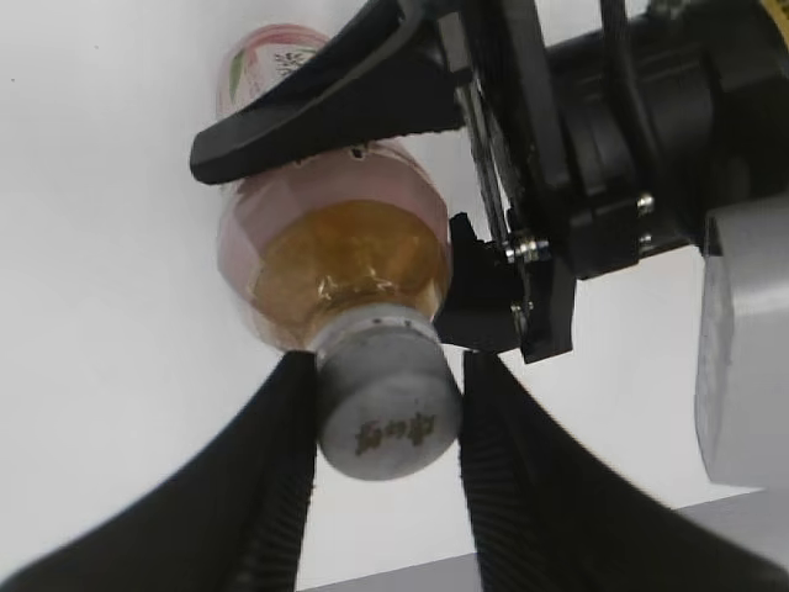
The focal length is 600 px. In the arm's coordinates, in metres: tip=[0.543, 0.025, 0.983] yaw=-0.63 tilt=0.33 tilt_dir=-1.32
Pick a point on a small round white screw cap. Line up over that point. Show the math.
Small round white screw cap: at (384, 415)
Going straight down, the gripper lands at: (391, 400)
Error right in the picture: about -0.004 m
Error up in the picture: about 0.008 m (as if seen from straight overhead; perspective puts the point's pixel below the landing spot)
Picture right, in the arm's axes = (cos(yaw), sin(yaw)) = (cos(-0.63), sin(-0.63)) = (0.808, -0.589)
Picture up, in the arm's axes = (-sin(yaw), cos(yaw)) = (0.589, 0.808)
Move = error right * picture right + error up * picture up = -0.004 * (0.808, -0.589) + 0.008 * (0.589, 0.808) = (0.001, 0.009) m
Goal = tip + move = (0.543, 0.025) + (0.001, 0.009) = (0.544, 0.034) m
Length of the move = sqrt(0.001^2 + 0.009^2) = 0.009 m
Lined up before moving (within 0.02 m)? 0.009 < 0.02, so yes
